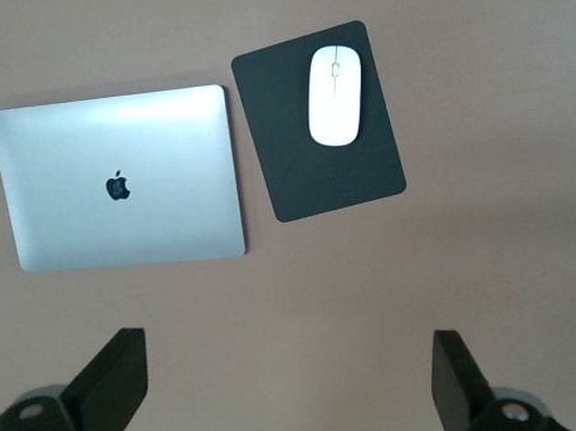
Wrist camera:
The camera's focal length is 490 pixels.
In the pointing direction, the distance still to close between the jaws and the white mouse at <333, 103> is 40.4 cm.
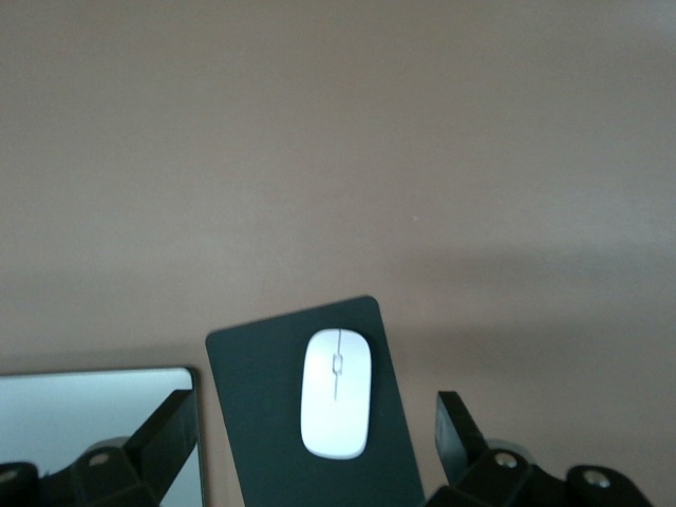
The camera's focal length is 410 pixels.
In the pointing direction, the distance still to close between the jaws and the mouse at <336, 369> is 18.4 cm.
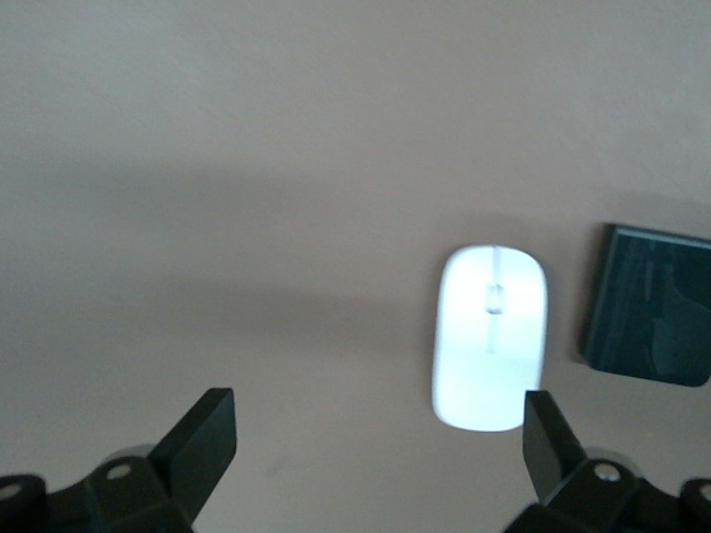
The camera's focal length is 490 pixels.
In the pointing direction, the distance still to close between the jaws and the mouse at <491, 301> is 10.2 cm.
